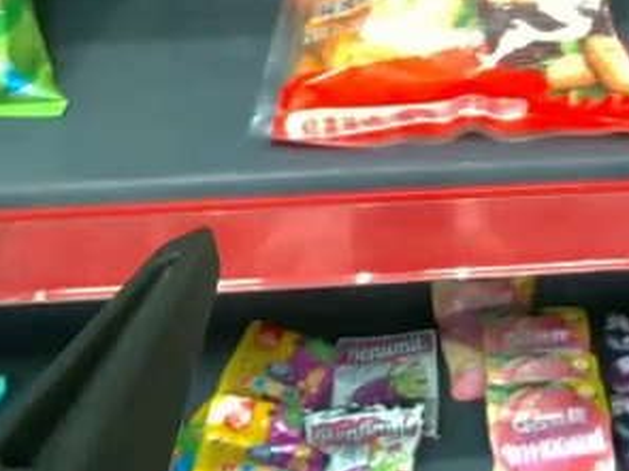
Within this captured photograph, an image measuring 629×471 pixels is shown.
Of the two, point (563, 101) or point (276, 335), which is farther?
point (276, 335)

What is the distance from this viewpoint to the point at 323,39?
32.6cm

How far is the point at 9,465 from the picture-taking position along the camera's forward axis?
85 mm

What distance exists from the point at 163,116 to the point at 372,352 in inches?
17.40

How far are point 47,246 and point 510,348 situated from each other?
0.500 meters

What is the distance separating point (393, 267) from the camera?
11.85 inches

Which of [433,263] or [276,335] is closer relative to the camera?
[433,263]

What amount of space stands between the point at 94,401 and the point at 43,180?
24.9 cm

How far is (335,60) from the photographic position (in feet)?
1.047

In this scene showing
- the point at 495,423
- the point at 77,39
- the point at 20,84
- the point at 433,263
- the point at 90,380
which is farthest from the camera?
the point at 495,423

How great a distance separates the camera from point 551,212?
0.945ft

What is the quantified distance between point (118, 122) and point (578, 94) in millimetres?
214

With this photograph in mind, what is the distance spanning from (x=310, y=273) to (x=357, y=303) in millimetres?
480

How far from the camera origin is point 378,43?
0.311 meters

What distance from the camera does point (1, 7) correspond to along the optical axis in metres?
0.363

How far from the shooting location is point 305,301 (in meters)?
0.785

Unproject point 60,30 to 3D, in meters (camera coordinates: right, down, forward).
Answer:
(-0.141, -0.115, 0.439)

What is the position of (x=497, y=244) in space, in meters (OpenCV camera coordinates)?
(0.079, 0.004, 0.295)

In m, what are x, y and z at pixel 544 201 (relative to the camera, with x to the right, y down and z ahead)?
(0.097, -0.015, 0.287)

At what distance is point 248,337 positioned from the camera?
75.1cm

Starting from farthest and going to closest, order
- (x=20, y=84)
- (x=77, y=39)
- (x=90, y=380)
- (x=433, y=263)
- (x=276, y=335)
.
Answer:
(x=276, y=335) → (x=77, y=39) → (x=20, y=84) → (x=433, y=263) → (x=90, y=380)

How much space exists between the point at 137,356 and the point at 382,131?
23.3 centimetres

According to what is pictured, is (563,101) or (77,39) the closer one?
(563,101)
